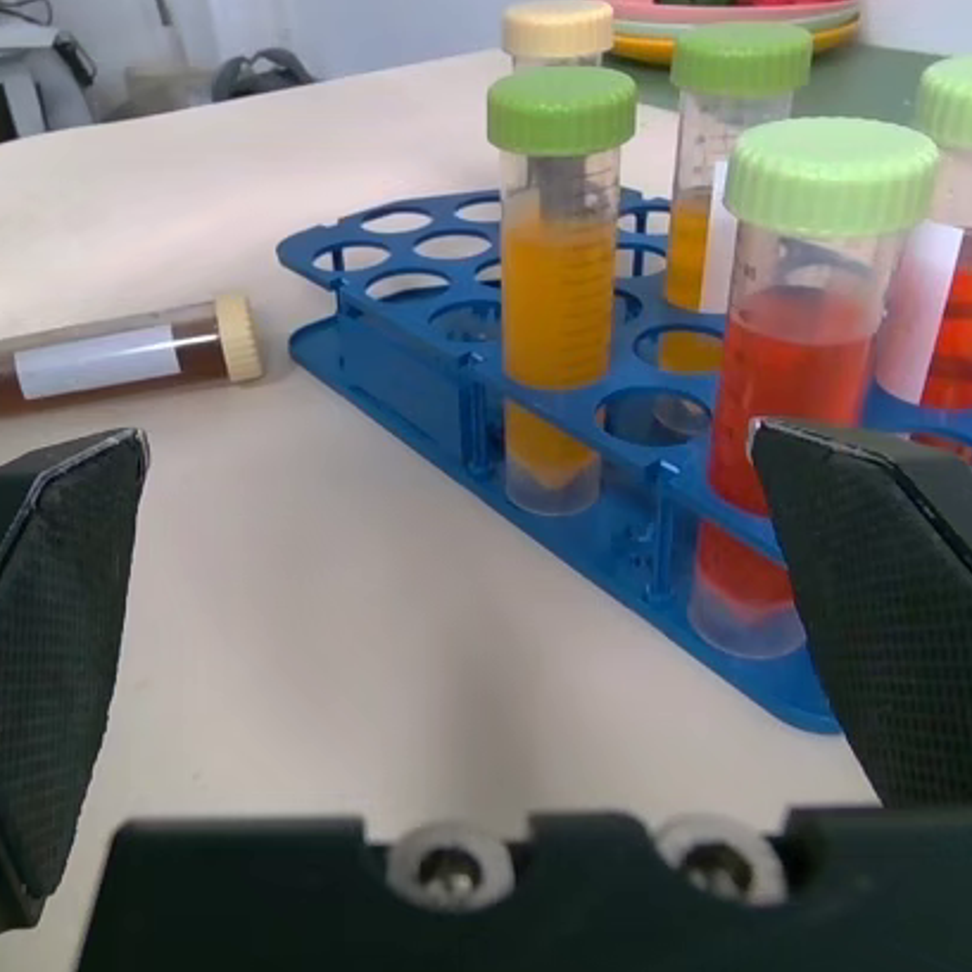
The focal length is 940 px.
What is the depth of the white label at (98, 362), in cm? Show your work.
Real size ≈ 5.4 cm
Opposite edges: (16, 377), (173, 349)
Apparent size = √((173 - 16)² + (377 - 349)²) = 159 px
Distance = focal length · real size / apparent size = 940 · 5.4 / 159 = 31.9 cm
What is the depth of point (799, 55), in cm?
23.0
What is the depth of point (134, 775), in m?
0.199
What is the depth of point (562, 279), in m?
0.224
